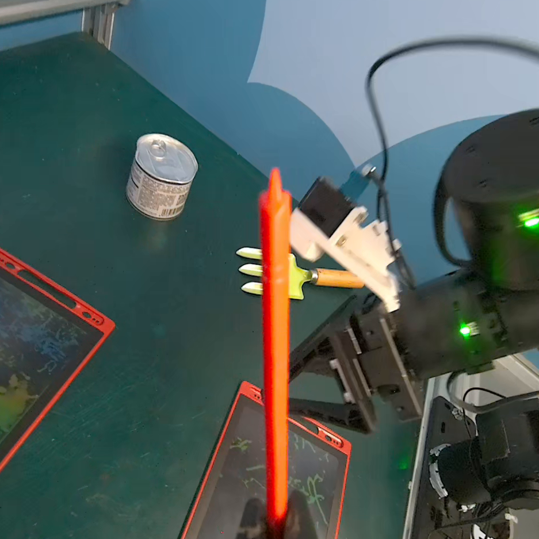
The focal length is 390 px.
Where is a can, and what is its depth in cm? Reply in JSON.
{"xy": [165, 165], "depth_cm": 44.4}
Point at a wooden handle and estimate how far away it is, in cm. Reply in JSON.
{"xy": [327, 281], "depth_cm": 54.1}
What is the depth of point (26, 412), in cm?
31.2
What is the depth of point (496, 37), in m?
0.46
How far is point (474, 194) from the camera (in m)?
0.18
